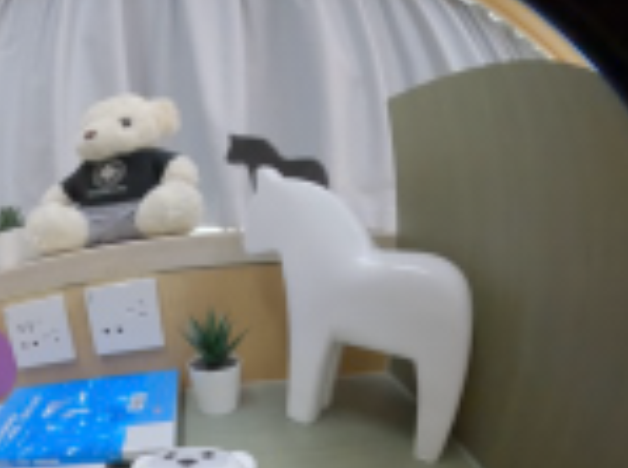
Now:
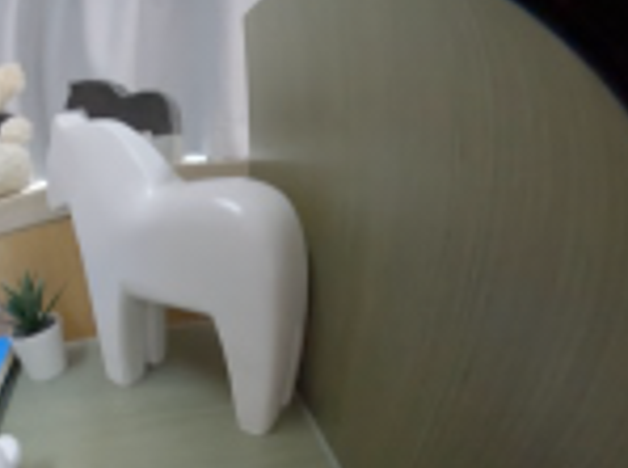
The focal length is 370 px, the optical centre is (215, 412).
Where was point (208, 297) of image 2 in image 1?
[413, 346]
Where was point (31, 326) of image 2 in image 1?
[213, 362]
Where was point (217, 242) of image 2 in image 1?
[429, 303]
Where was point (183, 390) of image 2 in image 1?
[357, 429]
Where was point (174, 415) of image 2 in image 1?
[359, 448]
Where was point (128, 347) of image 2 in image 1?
[317, 388]
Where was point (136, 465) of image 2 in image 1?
out of view
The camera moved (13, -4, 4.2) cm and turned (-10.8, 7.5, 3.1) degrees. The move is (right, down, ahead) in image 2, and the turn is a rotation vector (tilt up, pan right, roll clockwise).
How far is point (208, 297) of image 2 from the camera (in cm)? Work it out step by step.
Match in image 1: (413, 346)
Lens distortion: too large to triangulate
Depth by eye ≈ 23.3 cm
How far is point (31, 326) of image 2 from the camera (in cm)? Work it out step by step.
Match in image 1: (213, 362)
Lens distortion: too large to triangulate
Depth by eye ≈ 33.9 cm
